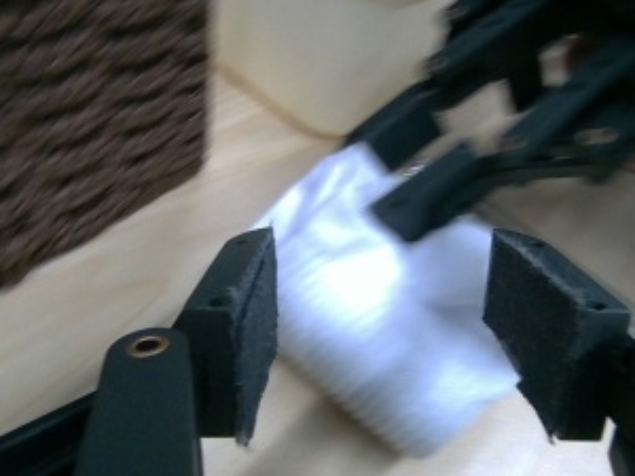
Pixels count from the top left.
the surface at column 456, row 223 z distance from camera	14.8 cm.
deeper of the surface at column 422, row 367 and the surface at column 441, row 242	The surface at column 441, row 242.
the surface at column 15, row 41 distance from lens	10.8 cm.
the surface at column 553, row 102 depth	12.5 cm.
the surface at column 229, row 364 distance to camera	7.1 cm.
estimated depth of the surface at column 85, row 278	15.6 cm.
